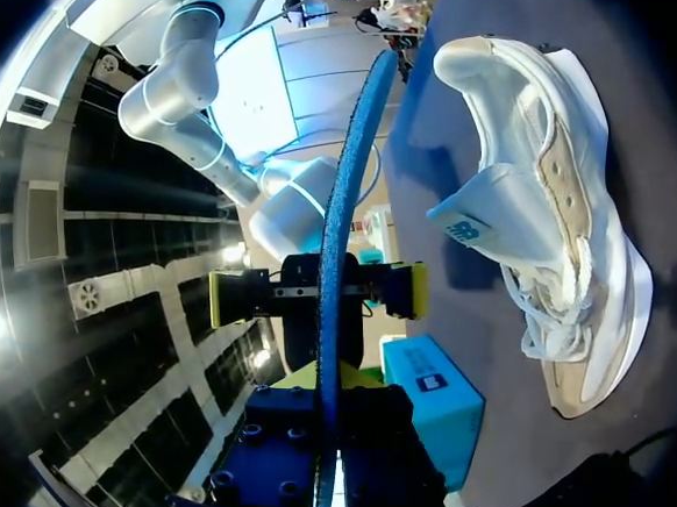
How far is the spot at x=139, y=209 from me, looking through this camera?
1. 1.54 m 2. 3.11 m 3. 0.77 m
2. 3.11 m
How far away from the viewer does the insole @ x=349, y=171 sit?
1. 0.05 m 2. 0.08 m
2. 0.08 m
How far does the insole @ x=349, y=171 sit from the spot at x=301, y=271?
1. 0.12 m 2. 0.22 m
1. 0.12 m
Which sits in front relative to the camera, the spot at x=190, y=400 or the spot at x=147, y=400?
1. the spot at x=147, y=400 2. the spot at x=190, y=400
1. the spot at x=147, y=400
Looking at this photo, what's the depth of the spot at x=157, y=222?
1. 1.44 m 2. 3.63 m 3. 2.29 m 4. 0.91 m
2. 3.63 m
